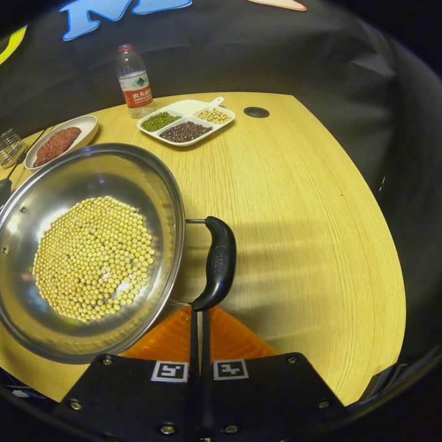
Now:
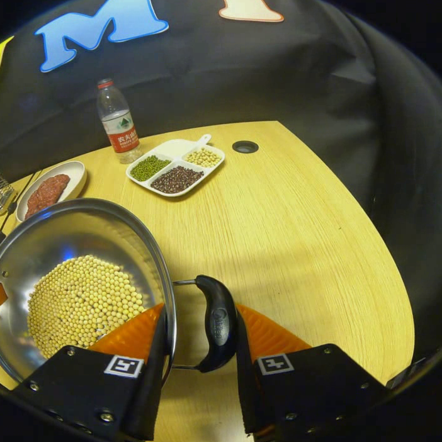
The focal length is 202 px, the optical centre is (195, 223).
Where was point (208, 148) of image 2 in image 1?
[220, 109]
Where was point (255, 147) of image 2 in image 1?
[266, 113]
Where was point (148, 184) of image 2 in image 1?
[157, 134]
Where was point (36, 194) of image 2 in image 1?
[46, 144]
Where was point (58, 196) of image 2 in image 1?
[67, 146]
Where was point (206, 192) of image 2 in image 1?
[212, 145]
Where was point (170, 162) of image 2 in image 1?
[181, 117]
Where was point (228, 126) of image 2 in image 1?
[242, 94]
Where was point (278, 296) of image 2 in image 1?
[272, 246]
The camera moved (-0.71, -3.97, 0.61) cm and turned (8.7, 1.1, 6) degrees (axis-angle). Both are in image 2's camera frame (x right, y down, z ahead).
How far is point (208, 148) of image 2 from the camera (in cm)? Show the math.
Same point in image 1: (220, 109)
Lens distortion: too large to triangulate
Estimated depth ≈ 37.6 cm
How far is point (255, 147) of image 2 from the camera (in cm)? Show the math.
Same point in image 1: (266, 113)
Lens distortion: too large to triangulate
Estimated depth ≈ 38.4 cm
